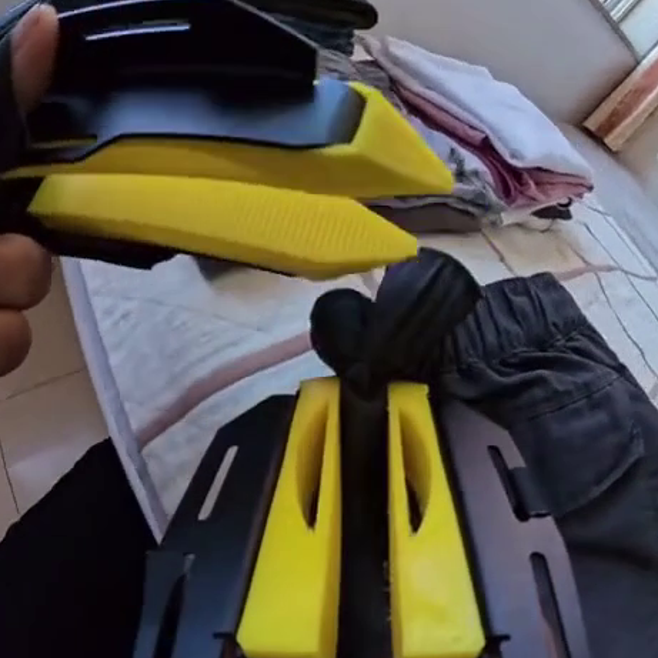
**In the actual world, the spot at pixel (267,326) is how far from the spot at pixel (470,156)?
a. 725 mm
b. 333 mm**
b

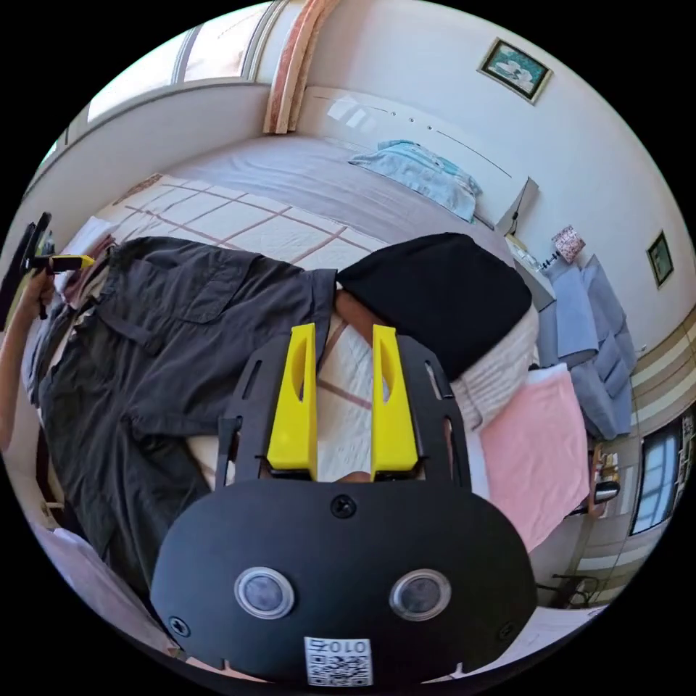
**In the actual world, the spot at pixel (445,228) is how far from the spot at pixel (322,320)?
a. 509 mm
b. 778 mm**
b

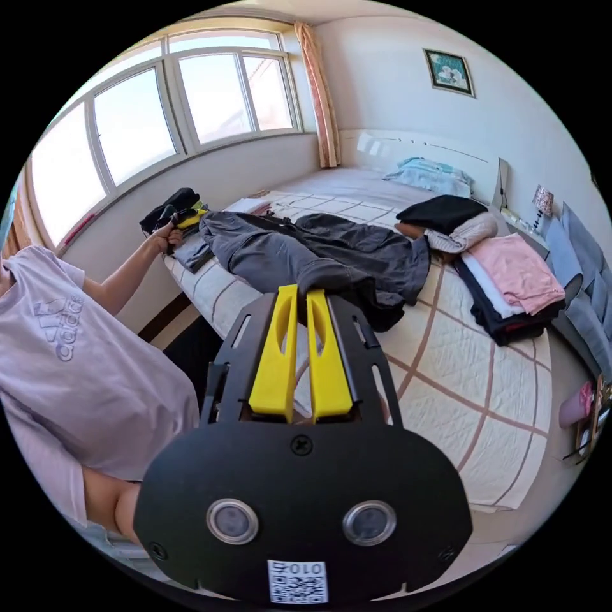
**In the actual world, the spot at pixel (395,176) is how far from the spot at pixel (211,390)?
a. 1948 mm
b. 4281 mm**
a

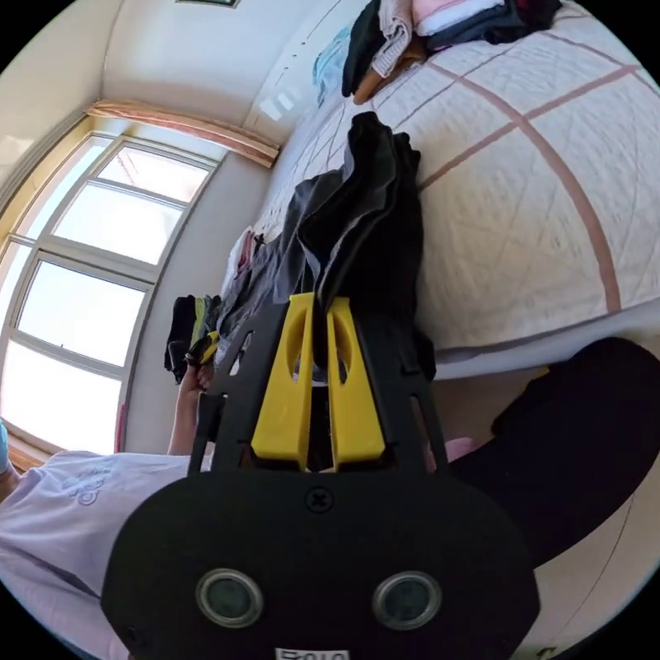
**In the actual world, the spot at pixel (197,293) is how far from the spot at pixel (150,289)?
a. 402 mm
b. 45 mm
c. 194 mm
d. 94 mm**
a

